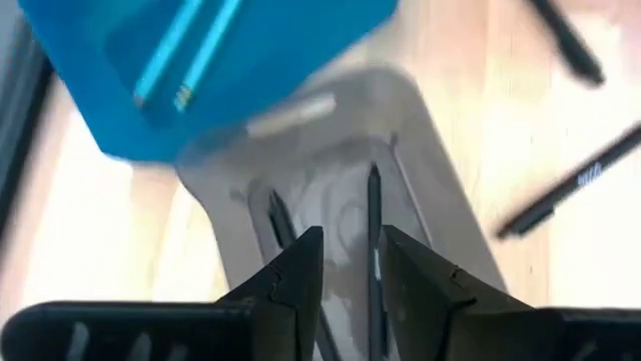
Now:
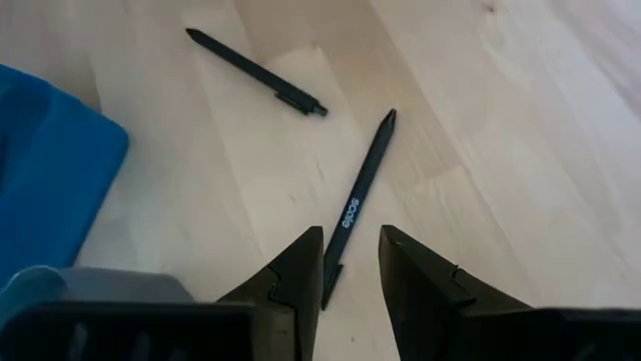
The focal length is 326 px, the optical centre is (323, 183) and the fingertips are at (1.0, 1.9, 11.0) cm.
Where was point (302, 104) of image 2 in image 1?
[582, 66]
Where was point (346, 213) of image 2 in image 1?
[583, 172]
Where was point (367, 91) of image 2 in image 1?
out of view
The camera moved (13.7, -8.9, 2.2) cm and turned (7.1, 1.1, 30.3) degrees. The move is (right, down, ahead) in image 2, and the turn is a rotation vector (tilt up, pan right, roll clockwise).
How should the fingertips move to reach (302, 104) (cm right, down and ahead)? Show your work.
In image 1: (582, 66)
Lens distortion: small
Without the rotation = (582, 66) rotated by (-7.1, -1.1, -30.3) degrees = (481, 6)
Disparity in x = 481 - 302 = 179 px
Pixels from centre = 481 - 323 = 158 px
Depth = (focal length * move right - pixels from centre * move ahead) / disparity = (326 * 13.7 - 158 * 2.2) / 179 = (4466.2 - 347.6) / 179 = 4118.6 / 179 = 23.0 cm
Right of the camera = (x - centre x) * depth / focal length = (302 - 323) * 23.0 / 326 = -1.5 cm
Down from the camera = (y - centre y) * depth / focal length = (104 - 183) * 23.0 / 326 = -5.6 cm
Offset = (right, down, depth) - fingertips = (-1.5, -5.6, 23.0) - (1.0, 1.9, 11.0) = (-2.5, -7.5, 12.0) cm
Between the fingers? no
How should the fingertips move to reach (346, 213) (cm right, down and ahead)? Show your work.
In image 1: (583, 172)
Lens distortion: small
Without the rotation = (583, 172) rotated by (-7.1, -1.1, -30.3) degrees = (539, 87)
Disparity in x = 539 - 346 = 193 px
Pixels from centre = 539 - 323 = 216 px
Depth = (focal length * move right - pixels from centre * move ahead) / disparity = (326 * 13.7 - 216 * 2.2) / 193 = (4466.2 - 475.2) / 193 = 3991 / 193 = 20.7 cm
Right of the camera = (x - centre x) * depth / focal length = (346 - 323) * 20.7 / 326 = 1.5 cm
Down from the camera = (y - centre y) * depth / focal length = (213 - 183) * 20.7 / 326 = 1.9 cm
Offset = (right, down, depth) - fingertips = (1.5, 1.9, 20.7) - (1.0, 1.9, 11.0) = (0.5, 0.0, 9.7) cm
Between the fingers? no
